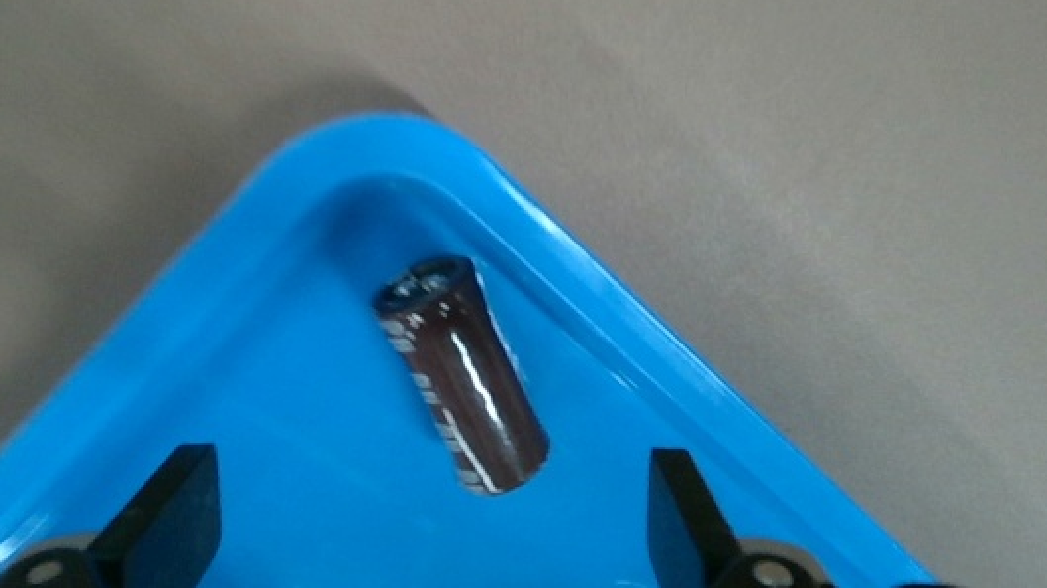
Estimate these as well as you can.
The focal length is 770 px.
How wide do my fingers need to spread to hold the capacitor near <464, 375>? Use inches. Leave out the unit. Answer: 1.0
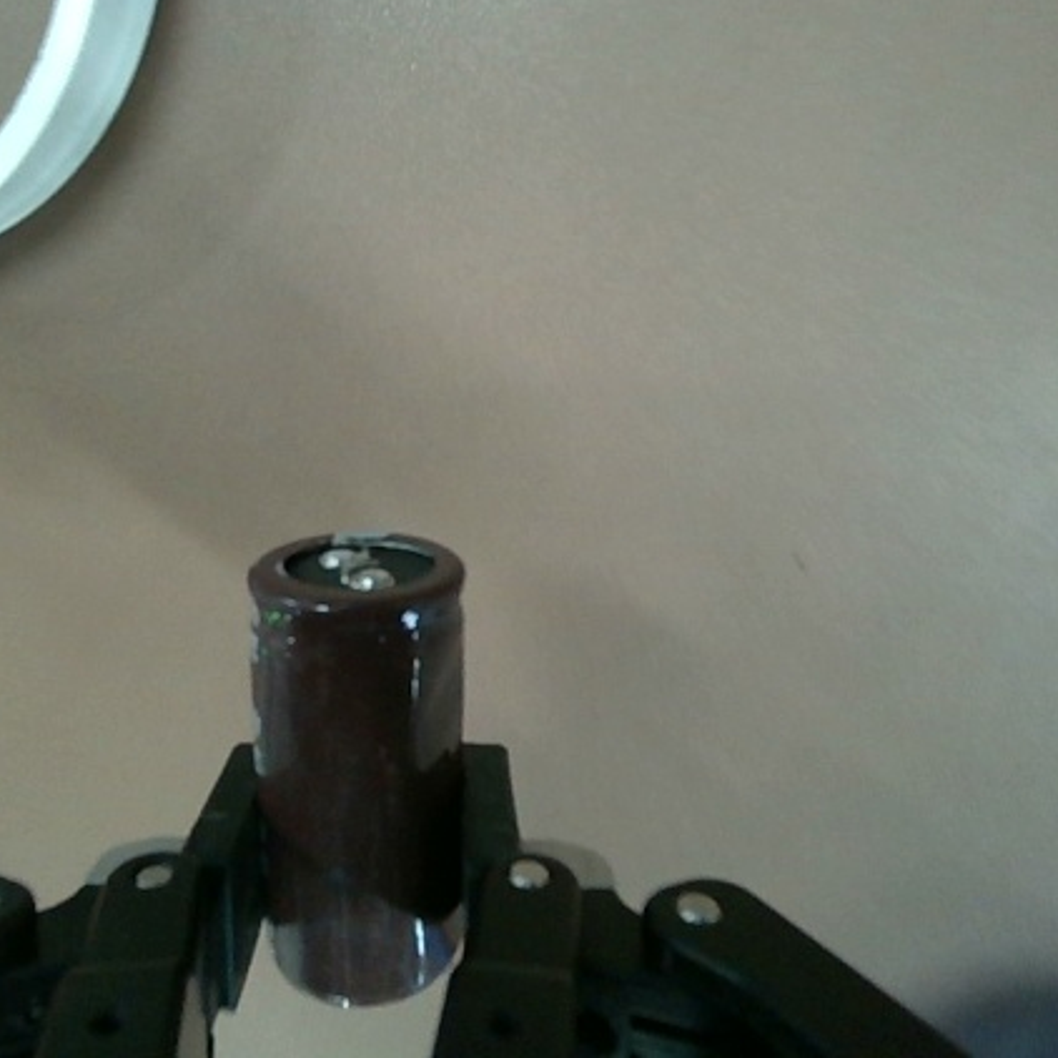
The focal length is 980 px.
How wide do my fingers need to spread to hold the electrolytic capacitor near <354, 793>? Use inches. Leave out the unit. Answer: 1.1
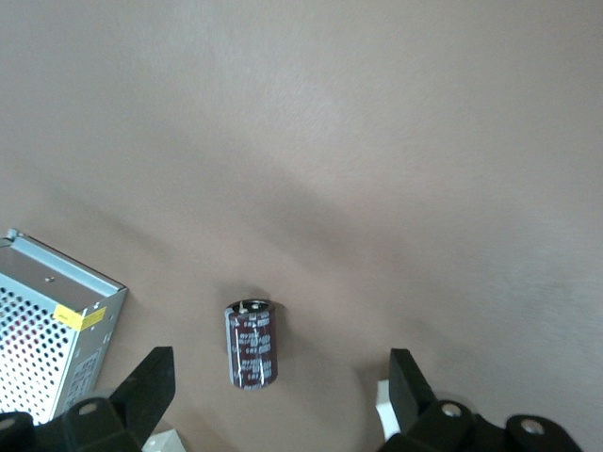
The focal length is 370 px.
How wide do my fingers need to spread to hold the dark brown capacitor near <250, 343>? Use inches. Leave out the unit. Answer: 1.1
